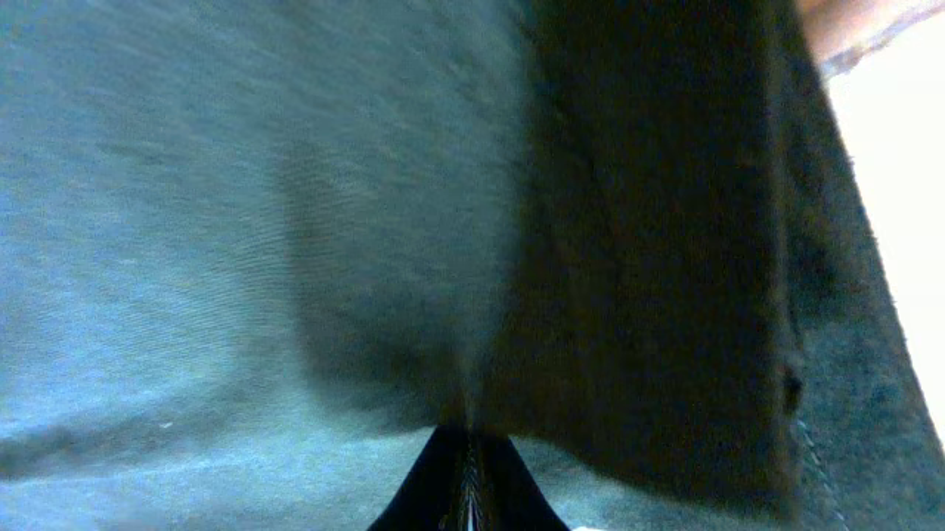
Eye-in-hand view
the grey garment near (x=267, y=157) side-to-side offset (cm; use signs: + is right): -2.4
